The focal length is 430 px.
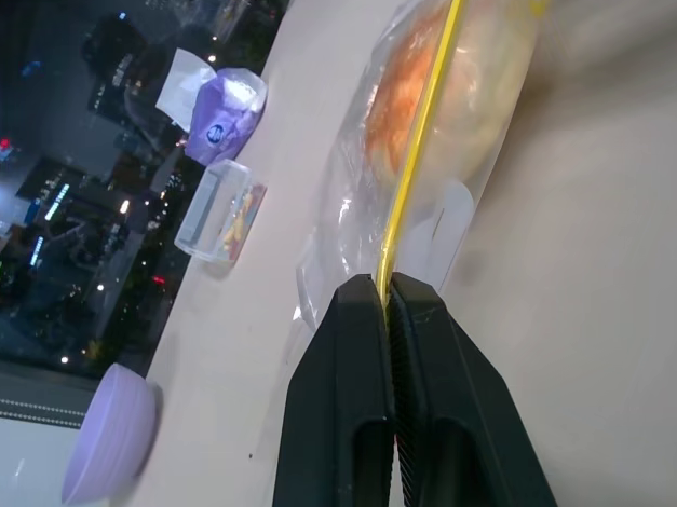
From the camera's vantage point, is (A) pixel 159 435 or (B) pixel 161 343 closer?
(A) pixel 159 435

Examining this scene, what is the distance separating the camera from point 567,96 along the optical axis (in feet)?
0.496

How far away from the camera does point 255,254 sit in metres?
0.367

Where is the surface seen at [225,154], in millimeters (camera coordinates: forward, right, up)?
(580, -153, 133)

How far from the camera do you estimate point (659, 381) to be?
0.097 meters

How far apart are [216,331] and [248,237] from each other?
0.091 meters

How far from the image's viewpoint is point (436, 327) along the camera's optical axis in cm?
7.4

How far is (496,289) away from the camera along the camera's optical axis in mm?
145

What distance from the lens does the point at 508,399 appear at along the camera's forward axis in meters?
0.065

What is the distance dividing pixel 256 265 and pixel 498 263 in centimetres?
23.8

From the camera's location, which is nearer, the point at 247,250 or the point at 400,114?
the point at 400,114

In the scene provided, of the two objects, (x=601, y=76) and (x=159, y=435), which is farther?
(x=159, y=435)

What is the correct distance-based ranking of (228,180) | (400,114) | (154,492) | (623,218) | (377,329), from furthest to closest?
(228,180) > (154,492) > (400,114) > (623,218) > (377,329)

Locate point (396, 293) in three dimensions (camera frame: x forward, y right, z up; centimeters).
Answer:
(8.6, 1.2, -0.8)

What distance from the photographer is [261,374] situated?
25.9cm

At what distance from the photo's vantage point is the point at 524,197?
0.492ft

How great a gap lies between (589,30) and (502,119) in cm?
5.3

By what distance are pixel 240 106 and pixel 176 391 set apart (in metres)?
0.351

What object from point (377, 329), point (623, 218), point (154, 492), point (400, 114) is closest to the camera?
point (377, 329)

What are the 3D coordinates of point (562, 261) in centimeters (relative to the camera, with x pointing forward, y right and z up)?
(12.9, 6.8, -0.3)

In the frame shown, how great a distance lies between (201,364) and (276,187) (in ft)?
0.555

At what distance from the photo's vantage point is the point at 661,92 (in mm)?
123

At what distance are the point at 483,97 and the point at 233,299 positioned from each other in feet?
0.923
